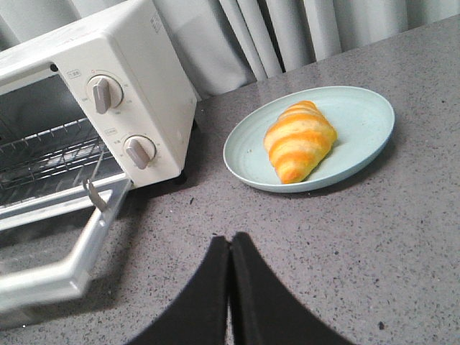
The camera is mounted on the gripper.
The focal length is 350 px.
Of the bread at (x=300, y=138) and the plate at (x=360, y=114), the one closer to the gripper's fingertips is the bread.
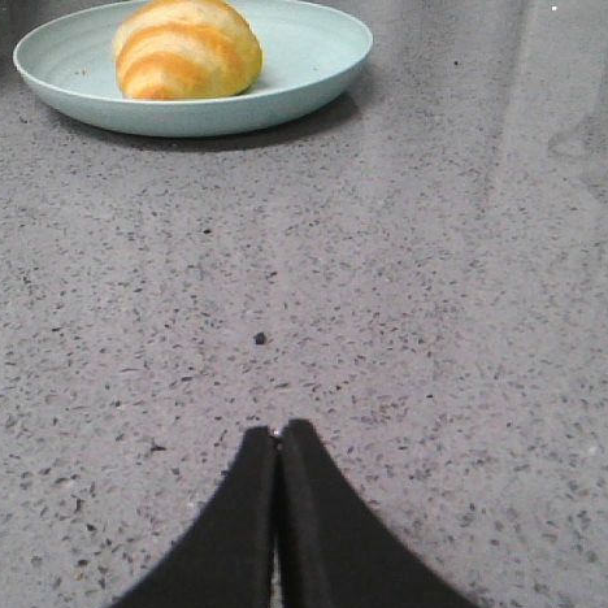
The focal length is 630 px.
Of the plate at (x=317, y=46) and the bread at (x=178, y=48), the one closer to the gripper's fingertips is the bread.
